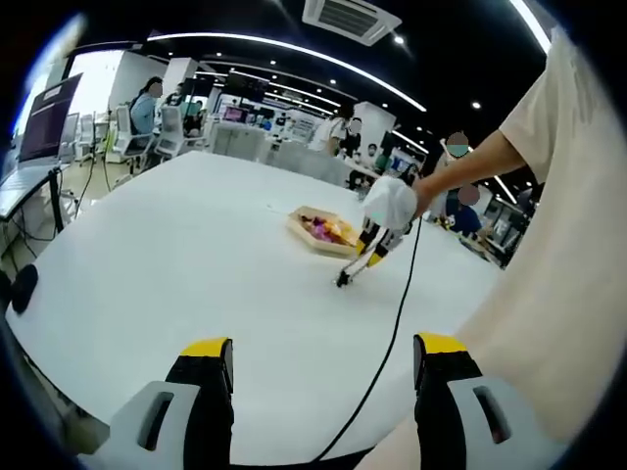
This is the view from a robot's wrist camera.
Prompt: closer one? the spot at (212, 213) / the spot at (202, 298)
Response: Comparing the spot at (212, 213) and the spot at (202, 298), the smaller distance from the camera belongs to the spot at (202, 298).

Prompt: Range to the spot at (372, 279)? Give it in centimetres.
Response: The camera is separated from the spot at (372, 279) by 46.0cm.

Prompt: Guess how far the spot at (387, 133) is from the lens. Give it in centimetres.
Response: The distance from the camera to the spot at (387, 133) is 353.8cm.

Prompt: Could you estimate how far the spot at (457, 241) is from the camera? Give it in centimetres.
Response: The depth of the spot at (457, 241) is 127.7cm.

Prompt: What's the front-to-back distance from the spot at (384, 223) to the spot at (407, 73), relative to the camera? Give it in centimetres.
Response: The spot at (407, 73) sits deeper in the scene than the spot at (384, 223), by 232.0cm.

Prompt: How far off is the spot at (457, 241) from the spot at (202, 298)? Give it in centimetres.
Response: The spot at (202, 298) and the spot at (457, 241) sit about 156.0cm from each other.

